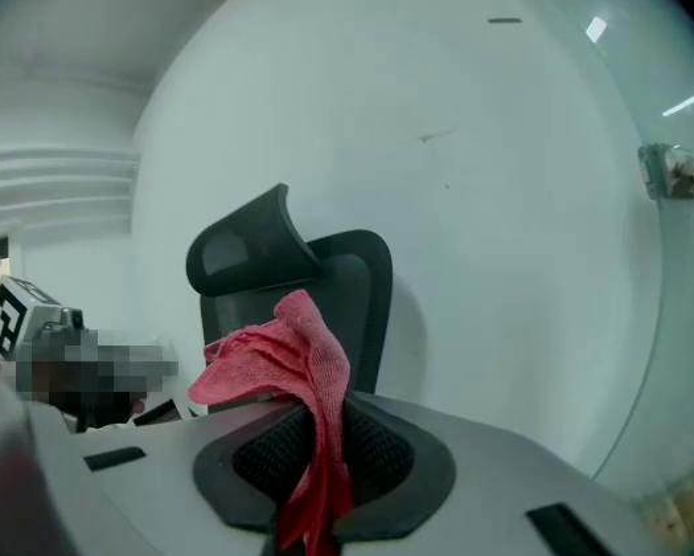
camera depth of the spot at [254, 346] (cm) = 9.6
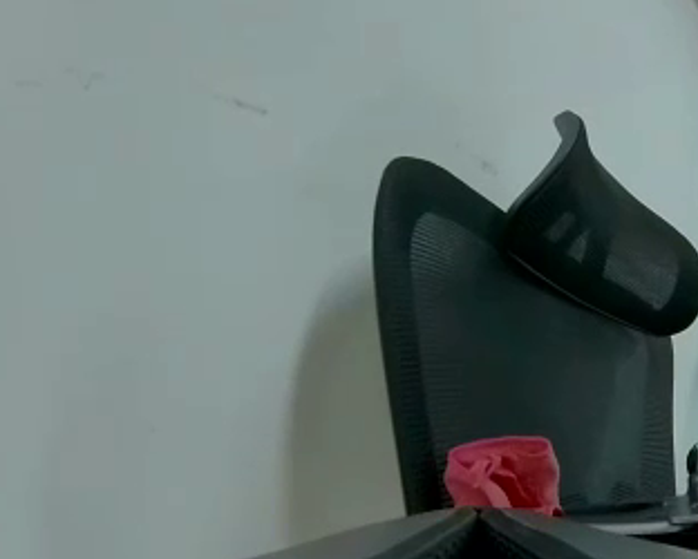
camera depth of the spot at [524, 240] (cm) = 24.3
